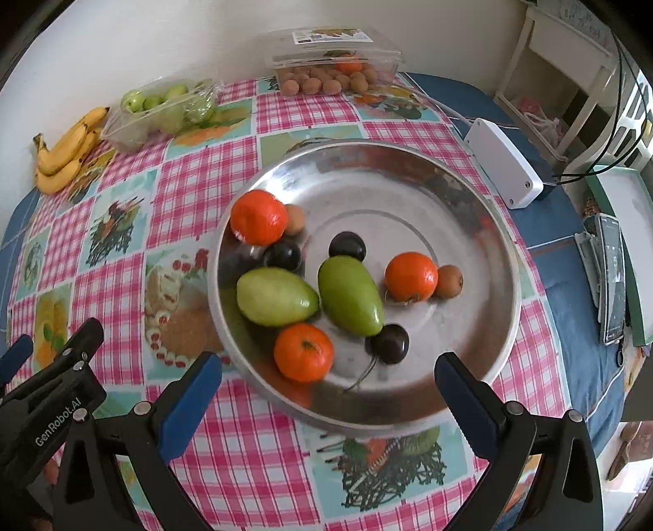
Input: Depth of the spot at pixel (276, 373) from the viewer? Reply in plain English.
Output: I'd estimate 14.4 centimeters.
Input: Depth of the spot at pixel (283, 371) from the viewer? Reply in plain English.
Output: I'd estimate 14.2 centimeters.
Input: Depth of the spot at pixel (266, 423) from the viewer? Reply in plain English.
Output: I'd estimate 14.7 centimeters.
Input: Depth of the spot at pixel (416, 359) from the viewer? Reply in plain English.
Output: I'd estimate 16.6 centimeters.
